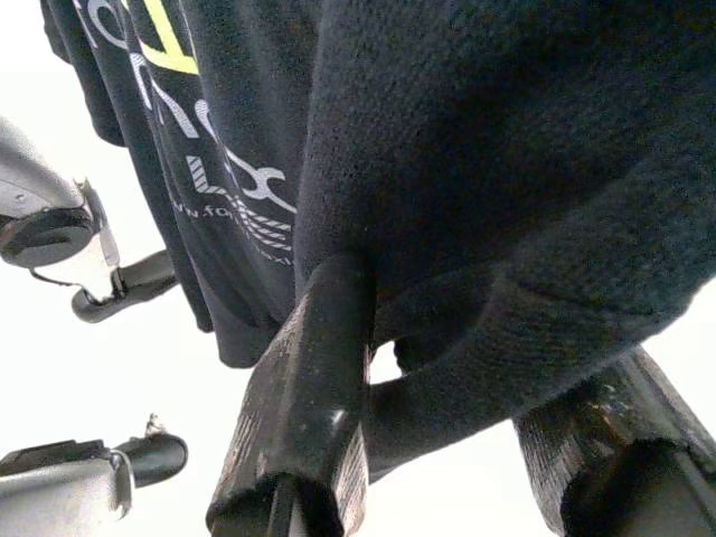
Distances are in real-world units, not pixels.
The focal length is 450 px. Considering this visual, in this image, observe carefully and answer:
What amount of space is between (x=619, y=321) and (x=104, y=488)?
43.2 centimetres

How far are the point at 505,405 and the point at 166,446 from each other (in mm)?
721

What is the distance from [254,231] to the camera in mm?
258

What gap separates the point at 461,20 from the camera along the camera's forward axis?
5.6cm

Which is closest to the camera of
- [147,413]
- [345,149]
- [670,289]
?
[670,289]

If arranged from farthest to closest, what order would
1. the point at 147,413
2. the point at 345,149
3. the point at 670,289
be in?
1. the point at 147,413
2. the point at 345,149
3. the point at 670,289

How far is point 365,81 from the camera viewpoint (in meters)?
0.067

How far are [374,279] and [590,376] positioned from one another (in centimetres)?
3.8

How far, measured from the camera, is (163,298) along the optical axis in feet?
2.460

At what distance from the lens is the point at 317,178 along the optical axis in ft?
0.294

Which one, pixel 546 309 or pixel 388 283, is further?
pixel 388 283

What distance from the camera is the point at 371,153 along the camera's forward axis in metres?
0.076

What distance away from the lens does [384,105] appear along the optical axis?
0.068 m

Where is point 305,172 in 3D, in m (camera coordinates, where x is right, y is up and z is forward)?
(-0.011, 0.019, 0.094)

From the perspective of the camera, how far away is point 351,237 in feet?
0.306

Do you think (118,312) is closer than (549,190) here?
No

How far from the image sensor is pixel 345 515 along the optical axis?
0.188 feet

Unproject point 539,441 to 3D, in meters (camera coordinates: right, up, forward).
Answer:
(0.026, -0.025, 0.064)

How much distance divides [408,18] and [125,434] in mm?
773

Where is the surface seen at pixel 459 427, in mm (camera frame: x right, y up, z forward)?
(16, -26, 71)

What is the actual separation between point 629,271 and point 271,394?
4.8cm

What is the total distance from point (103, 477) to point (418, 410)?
1.296 feet

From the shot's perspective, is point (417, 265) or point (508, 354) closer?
point (508, 354)
